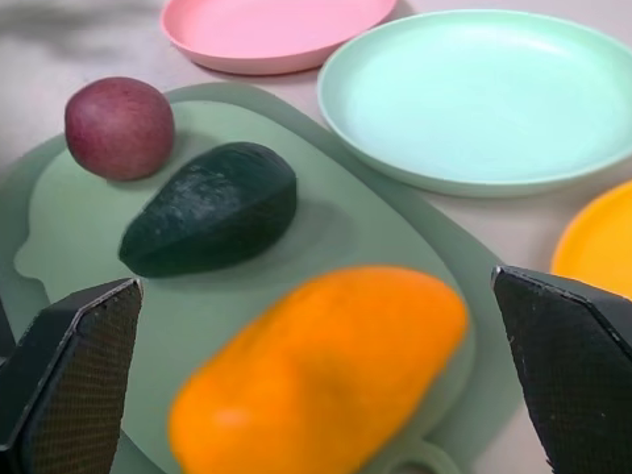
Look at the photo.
depth of the mango at (316, 381) (cm): 15.5
nearer to lens (point (416, 192) / point (589, 223)): point (589, 223)
camera-to-point (494, 19) distance (cm): 37.9
distance camera to point (474, 403) (cm): 20.0
the mango at (316, 381) to point (416, 192) dist (cm): 15.3
point (308, 404) camera range (cm): 15.1
point (250, 94) distance from lens (cm): 36.2
point (453, 65) depth estimate (cm): 37.6
